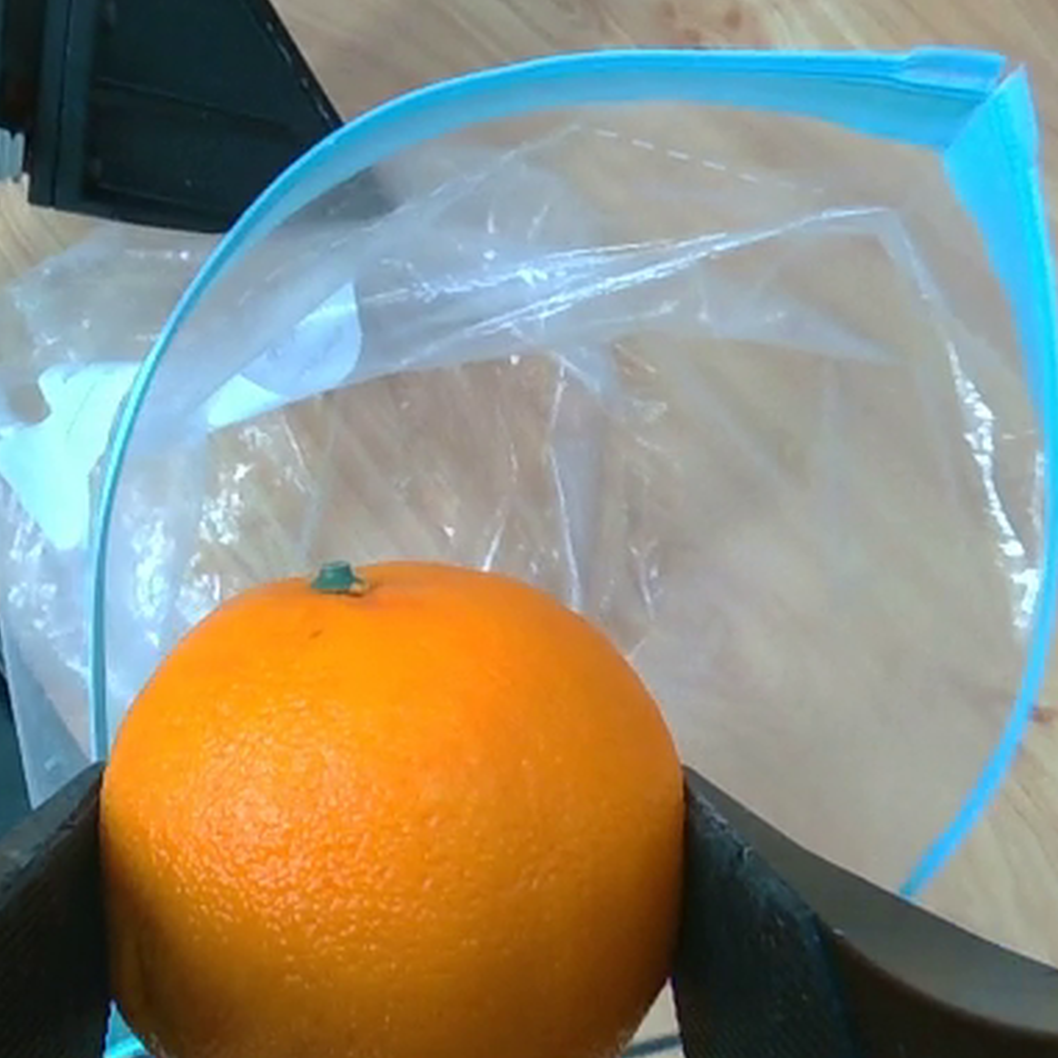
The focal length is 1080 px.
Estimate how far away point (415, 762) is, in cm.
10.7
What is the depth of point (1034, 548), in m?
0.248
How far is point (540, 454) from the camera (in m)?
0.293
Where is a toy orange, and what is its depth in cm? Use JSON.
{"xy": [390, 851], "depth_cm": 10.5}
